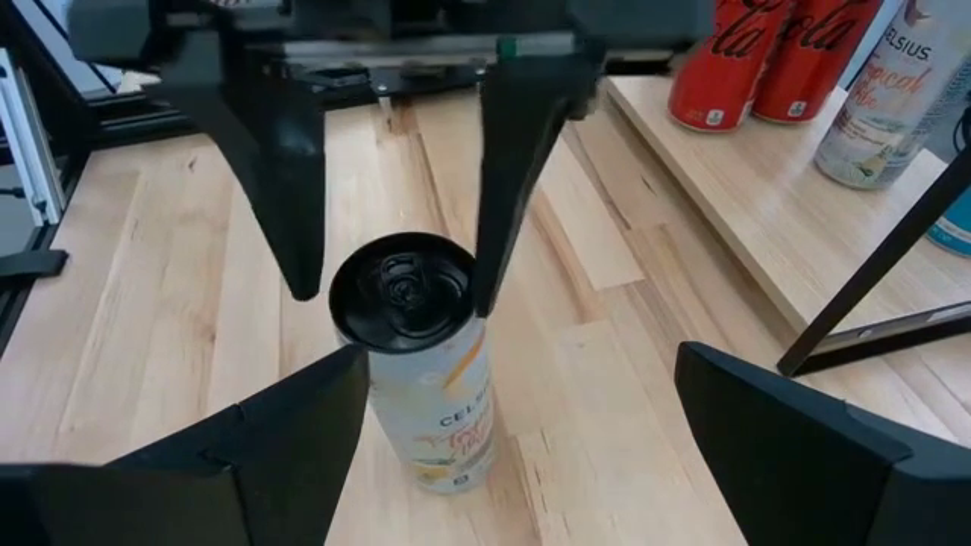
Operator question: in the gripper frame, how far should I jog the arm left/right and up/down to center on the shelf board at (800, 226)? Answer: right by 213 mm, down by 32 mm
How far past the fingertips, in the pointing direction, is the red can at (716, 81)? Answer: 307 mm
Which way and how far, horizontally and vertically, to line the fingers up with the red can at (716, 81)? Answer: right by 170 mm, up by 64 mm
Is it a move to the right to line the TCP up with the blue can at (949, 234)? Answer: yes
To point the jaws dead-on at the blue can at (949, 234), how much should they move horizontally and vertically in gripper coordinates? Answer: right by 293 mm, down by 30 mm
